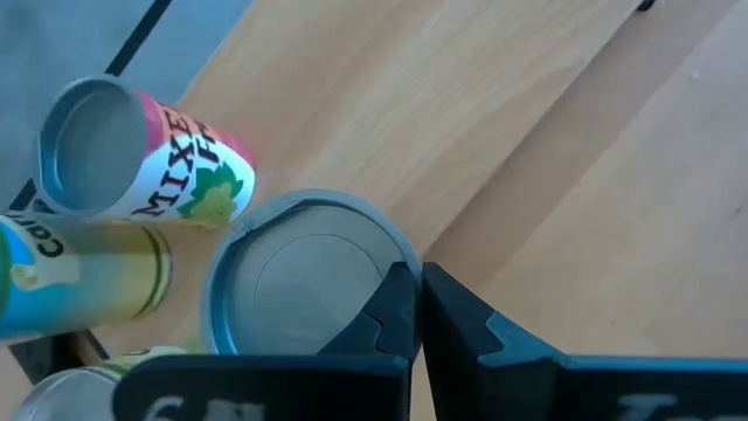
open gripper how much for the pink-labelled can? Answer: 6.0 centimetres
